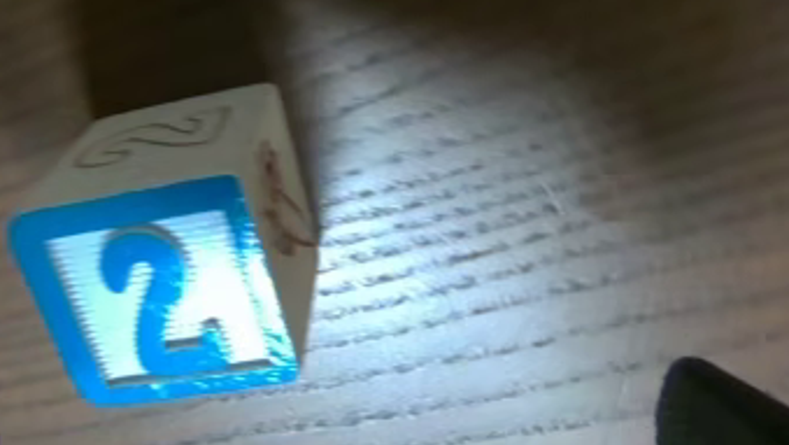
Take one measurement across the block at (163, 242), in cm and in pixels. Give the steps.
Actual size ~ 4.0 cm
Opposite edges: (135, 113), (197, 395)
Apparent size = sqrt((197 - 135)**2 + (395 - 113)**2) = 289 px
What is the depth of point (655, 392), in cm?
12.4
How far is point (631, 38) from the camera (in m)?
0.10
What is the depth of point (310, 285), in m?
0.11
